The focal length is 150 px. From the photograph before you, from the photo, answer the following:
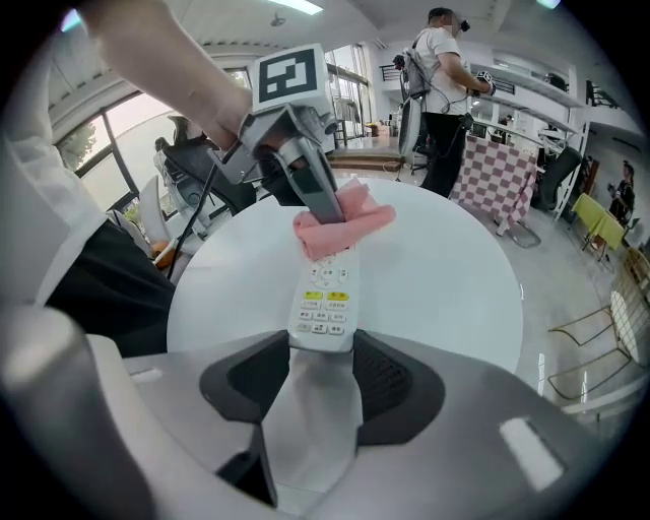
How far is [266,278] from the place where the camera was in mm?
192

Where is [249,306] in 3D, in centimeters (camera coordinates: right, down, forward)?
(-8.8, 5.8, 16.7)

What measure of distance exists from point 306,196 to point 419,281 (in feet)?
0.501

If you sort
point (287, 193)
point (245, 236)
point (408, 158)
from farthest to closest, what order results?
1. point (408, 158)
2. point (245, 236)
3. point (287, 193)

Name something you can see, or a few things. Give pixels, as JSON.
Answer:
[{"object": "white remote control", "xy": [325, 295]}]

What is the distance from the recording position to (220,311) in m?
0.166

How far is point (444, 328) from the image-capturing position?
11.3 cm

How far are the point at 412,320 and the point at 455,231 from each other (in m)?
0.169

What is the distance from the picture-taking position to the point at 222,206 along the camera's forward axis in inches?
96.00

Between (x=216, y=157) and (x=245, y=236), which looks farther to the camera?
(x=245, y=236)

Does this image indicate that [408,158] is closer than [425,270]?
No

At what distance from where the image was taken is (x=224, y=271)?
0.212 metres

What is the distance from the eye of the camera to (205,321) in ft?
0.519

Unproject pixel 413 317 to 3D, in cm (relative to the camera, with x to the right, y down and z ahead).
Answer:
(8.5, 5.7, 12.8)

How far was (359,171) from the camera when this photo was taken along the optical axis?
8.554 ft

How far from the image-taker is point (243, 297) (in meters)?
0.177

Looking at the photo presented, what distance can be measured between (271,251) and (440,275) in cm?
22.8

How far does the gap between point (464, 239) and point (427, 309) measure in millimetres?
139
